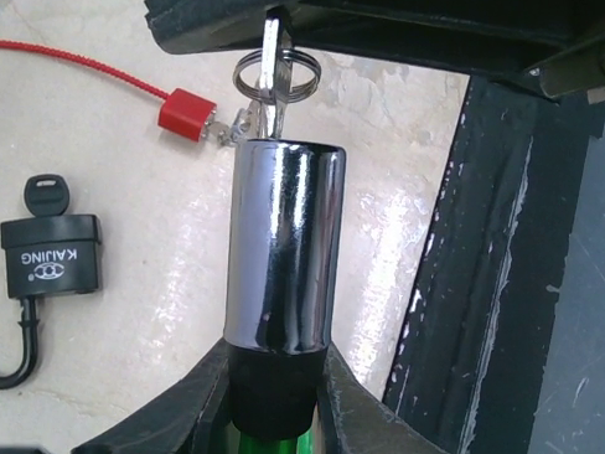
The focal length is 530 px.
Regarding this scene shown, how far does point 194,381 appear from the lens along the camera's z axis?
10.2 cm

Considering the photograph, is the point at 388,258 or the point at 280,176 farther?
the point at 388,258

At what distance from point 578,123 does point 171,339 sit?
0.38 metres

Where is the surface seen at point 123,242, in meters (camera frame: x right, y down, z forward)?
(-0.120, 0.011, 0.359)

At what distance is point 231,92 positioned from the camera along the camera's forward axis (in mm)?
406

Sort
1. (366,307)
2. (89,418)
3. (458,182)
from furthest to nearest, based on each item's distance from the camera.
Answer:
(458,182) > (366,307) > (89,418)

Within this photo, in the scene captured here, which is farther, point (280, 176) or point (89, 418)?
point (89, 418)

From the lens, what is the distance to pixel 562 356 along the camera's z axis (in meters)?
0.39

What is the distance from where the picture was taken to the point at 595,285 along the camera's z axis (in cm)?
41.3

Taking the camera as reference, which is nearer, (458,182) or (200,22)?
(200,22)

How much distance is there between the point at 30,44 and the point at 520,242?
0.39m

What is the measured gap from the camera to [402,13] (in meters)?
0.09

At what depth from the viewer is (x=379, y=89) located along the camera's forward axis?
433 mm

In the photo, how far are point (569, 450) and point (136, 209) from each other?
352mm

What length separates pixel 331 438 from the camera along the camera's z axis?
77 millimetres

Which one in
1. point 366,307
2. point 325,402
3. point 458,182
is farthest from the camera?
point 458,182

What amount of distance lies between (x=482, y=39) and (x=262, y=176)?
5.8 centimetres

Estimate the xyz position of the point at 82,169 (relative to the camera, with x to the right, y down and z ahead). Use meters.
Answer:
(-0.150, -0.039, 0.368)

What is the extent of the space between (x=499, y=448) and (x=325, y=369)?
1.029 ft

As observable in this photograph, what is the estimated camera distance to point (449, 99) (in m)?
0.44

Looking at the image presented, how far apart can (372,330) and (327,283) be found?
28.2cm

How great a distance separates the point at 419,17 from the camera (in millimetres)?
94

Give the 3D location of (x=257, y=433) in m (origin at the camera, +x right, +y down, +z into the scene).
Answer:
(-0.008, 0.037, 0.093)
